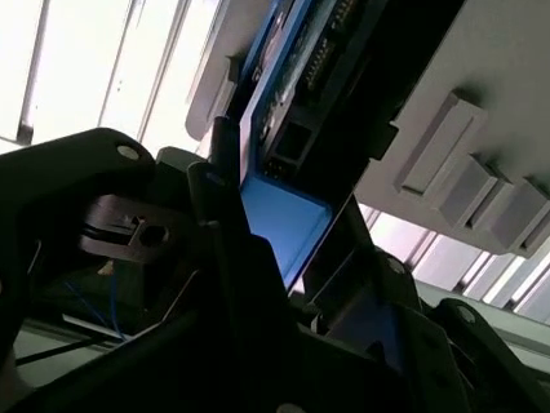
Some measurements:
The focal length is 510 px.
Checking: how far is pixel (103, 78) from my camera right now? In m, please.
0.256

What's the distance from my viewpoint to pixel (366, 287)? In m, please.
0.117

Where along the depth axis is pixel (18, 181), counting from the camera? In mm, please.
83

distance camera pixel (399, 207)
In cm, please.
29.1

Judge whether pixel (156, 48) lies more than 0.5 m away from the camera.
Nope.

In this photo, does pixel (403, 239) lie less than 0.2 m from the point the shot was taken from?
Nope.

